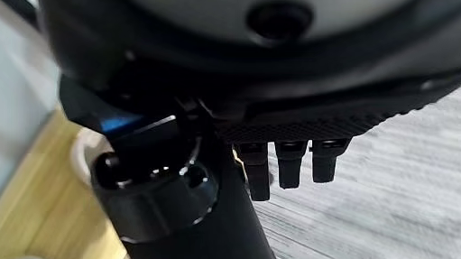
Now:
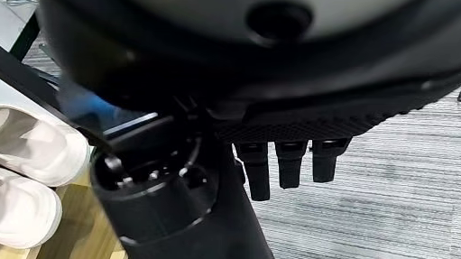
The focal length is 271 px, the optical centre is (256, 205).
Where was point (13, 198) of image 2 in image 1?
hidden
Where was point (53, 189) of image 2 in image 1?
hidden
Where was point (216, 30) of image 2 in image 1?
on the gripper
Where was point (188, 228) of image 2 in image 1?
on the gripper
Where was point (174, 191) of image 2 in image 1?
on the gripper
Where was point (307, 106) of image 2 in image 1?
on the gripper
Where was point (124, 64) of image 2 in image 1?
on the gripper
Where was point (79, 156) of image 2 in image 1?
hidden
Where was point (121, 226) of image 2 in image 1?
on the gripper
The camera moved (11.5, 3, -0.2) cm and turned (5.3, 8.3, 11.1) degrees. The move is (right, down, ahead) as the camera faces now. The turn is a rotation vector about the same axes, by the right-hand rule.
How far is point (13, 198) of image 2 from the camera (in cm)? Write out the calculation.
In image 1: hidden, so can't triangulate
Depth ≈ 38.7 cm
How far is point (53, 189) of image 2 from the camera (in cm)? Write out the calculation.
In image 1: hidden, so can't triangulate
Depth ≈ 40.2 cm
